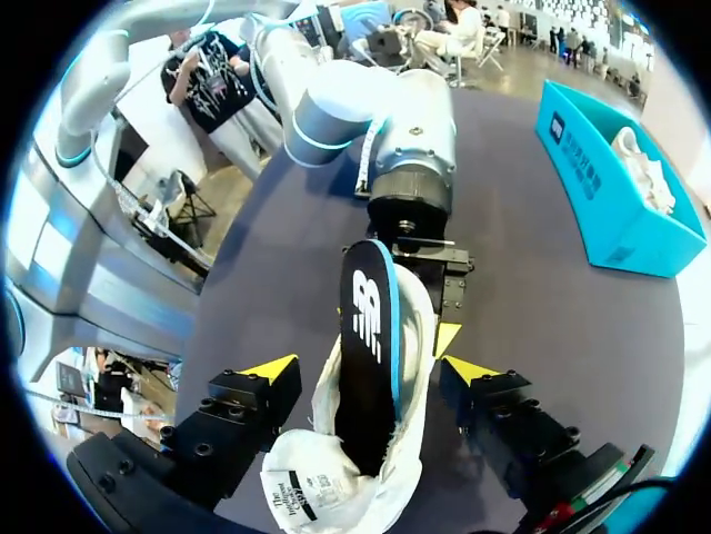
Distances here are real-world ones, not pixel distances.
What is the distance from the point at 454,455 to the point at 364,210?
13.70 inches

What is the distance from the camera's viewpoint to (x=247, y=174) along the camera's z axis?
1.376 meters

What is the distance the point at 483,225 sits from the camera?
0.968 ft

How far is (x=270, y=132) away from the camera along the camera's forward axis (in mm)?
1281

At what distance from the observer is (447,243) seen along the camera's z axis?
218 mm

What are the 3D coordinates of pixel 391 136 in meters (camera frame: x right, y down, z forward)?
(0.023, -0.153, 0.229)

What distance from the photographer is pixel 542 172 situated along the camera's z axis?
31.4 cm

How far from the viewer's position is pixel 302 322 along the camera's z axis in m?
0.289

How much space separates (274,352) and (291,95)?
0.369 metres

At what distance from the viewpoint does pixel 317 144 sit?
0.277 m

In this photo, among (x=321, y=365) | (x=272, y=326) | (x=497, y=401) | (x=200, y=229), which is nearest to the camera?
(x=497, y=401)

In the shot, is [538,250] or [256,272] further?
[256,272]

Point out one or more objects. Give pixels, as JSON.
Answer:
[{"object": "insole", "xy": [368, 323]}]

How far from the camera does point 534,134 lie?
1.197 ft

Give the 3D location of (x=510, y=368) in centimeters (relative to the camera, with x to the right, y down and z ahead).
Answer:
(15.3, 10.5, 21.0)

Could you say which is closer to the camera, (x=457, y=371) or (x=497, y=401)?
(x=497, y=401)

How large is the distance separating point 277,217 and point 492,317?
373mm

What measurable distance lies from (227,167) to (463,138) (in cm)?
282.4
